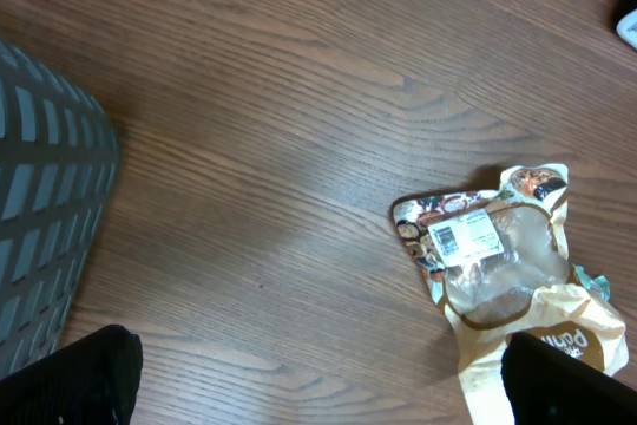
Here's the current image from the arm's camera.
Input: Compared with the jaws, is the grey basket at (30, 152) on the left or the right? Answer in a sentence.
Output: To center on the grey basket, the arm must translate left.
Input: What vertical offset, in the gripper frame, lies between the grey basket and the gripper's approach axis, in cm? Answer in a sentence.
Output: The gripper's vertical error to the grey basket, expressed in its own frame, is 2.4cm up.
Input: Moving forward 4.1cm along where it's aimed, does the hand stay short of the grey basket?
Output: Yes
